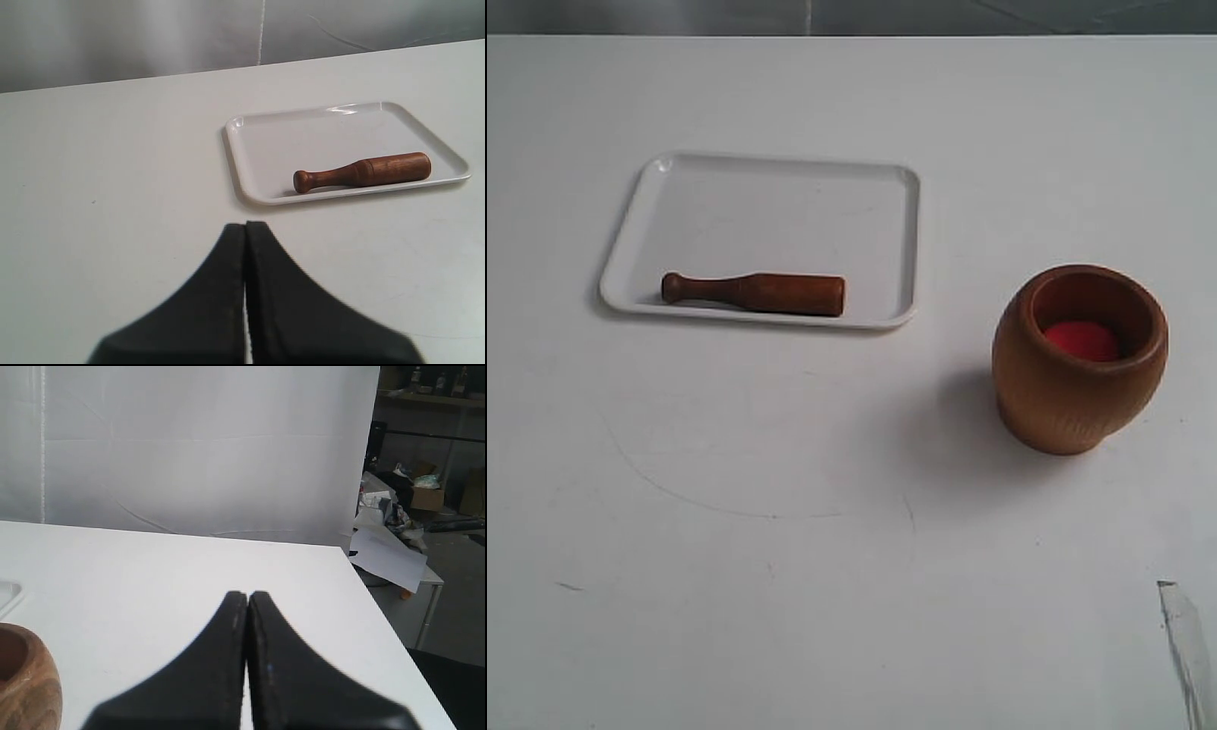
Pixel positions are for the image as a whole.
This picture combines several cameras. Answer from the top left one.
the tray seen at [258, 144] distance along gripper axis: 35 centimeters
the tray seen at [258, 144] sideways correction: Right by 2 centimeters
